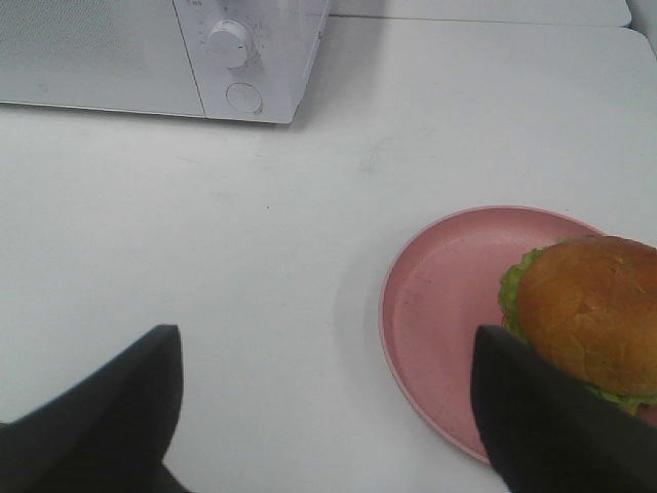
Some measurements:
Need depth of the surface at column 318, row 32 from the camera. It's roughly 61.2 cm from the lens.
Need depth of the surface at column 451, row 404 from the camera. It's roughly 34.6 cm from the lens.
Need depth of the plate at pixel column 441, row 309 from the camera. It's roughly 39.1 cm from the lens.
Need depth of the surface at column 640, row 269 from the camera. It's roughly 26.2 cm from the lens.
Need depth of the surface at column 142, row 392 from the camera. It's roughly 9.3 cm from the lens.
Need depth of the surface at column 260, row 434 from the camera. It's roughly 34.2 cm from the lens.
